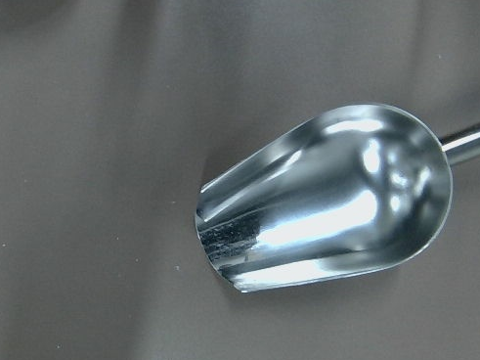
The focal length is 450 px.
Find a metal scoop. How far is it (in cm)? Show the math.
Location: (327, 199)
Opposite edges: (195, 222), (451, 171)
Apparent span = sqrt((451 - 195)**2 + (222 - 171)**2) = 261 px
Physical span ~ 15.0 cm
Distance from the camera = focal length * physical span / apparent span = 450 * 15.0 / 261 = 25.9 cm
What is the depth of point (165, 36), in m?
0.302
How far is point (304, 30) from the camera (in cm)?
30.2
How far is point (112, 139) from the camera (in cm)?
29.9
